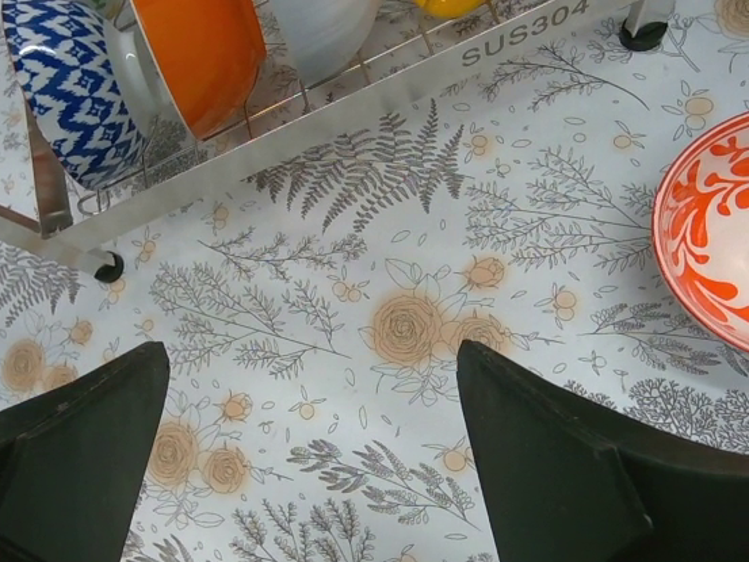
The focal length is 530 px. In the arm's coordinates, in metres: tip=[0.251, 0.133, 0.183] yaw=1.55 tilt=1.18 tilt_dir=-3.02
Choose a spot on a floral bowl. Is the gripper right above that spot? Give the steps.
Floral bowl: at (79, 75)
Spot straight below the gripper: (410, 398)
Gap right in the image ≈ -0.146 m
Gap up in the image ≈ 0.160 m
Image right, in the arm's axes = (cos(yaw), sin(yaw)) = (cos(1.55), sin(1.55)) = (0.021, 1.000)
Image up, in the arm's axes = (-sin(yaw), cos(yaw)) = (-1.000, 0.021)
Move = gap right · image right + gap up · image up = -0.146 · (0.021, 1.000) + 0.160 · (-1.000, 0.021) = (-0.163, -0.143) m
New position = tip + move = (0.251, 0.133) + (-0.163, -0.143) = (0.088, -0.010) m
Distance to move = √((-0.163)² + (-0.143)²) = 0.217 m
Lined up (within 0.02 m)? 0.217 ≥ 0.02, so no
